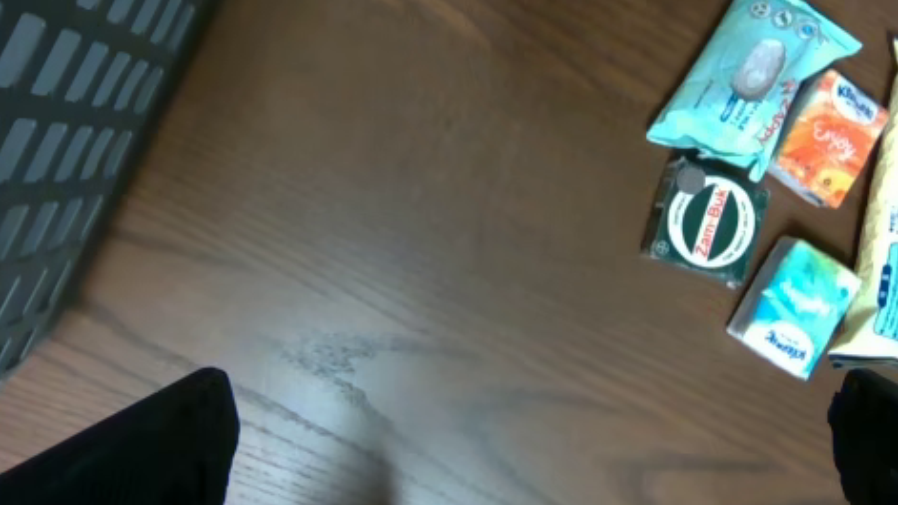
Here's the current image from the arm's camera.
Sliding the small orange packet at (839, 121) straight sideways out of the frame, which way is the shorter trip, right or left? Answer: Right
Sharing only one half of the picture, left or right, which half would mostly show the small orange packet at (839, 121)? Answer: Right
